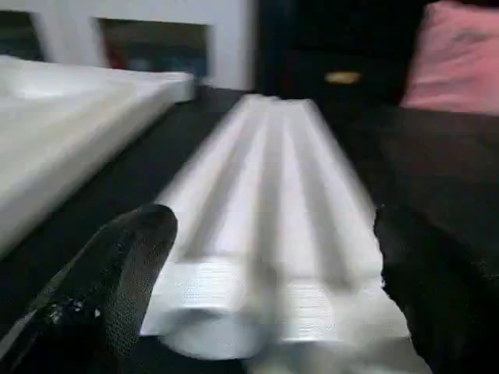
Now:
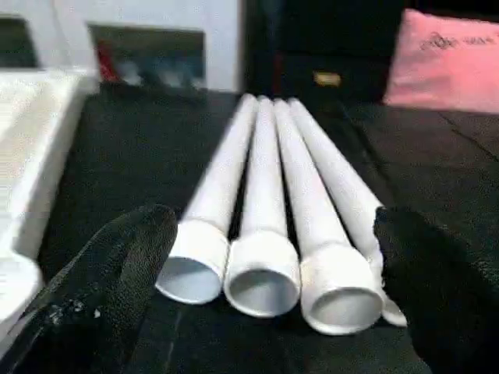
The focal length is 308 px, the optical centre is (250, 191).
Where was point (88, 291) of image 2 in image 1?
on the gripper
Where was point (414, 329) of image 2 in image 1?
on the gripper
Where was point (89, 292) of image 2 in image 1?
on the gripper
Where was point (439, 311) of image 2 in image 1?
on the gripper
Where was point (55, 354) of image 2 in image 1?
on the gripper
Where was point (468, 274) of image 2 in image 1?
on the gripper
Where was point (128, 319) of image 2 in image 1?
on the gripper
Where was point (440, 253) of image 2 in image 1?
on the gripper
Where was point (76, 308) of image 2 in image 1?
on the gripper
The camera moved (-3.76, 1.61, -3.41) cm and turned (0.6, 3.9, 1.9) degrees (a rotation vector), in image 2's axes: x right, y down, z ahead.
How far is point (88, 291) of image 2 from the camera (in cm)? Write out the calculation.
Match in image 1: it moves with the camera, so can't triangulate
Estimated depth ≈ 5.7 cm
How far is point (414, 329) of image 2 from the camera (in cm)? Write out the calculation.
Match in image 1: it moves with the camera, so can't triangulate
Estimated depth ≈ 8.0 cm
